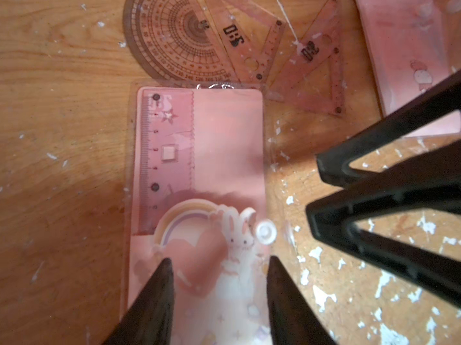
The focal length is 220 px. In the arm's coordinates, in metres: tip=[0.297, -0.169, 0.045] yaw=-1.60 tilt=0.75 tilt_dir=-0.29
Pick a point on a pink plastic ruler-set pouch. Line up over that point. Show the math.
Pink plastic ruler-set pouch: at (199, 208)
Going straight down, the gripper lands at: (205, 253)
Error right in the image ≈ -0.006 m
Error up in the image ≈ 0.024 m
Image right, in the arm's axes = (cos(yaw), sin(yaw)) = (cos(-1.60), sin(-1.60)) = (-0.029, -1.000)
Image up, in the arm's axes = (-sin(yaw), cos(yaw)) = (1.000, -0.029)
Move = error right · image right + error up · image up = -0.006 · (-0.029, -1.000) + 0.024 · (1.000, -0.029) = (0.024, 0.005) m
Goal = tip + move = (0.297, -0.169) + (0.024, 0.005) = (0.321, -0.164) m
Length of the move = √(0.024² + 0.005²) = 0.025 m
Lined up before moving (within 0.02 m)? 0.025 ≥ 0.02, so no
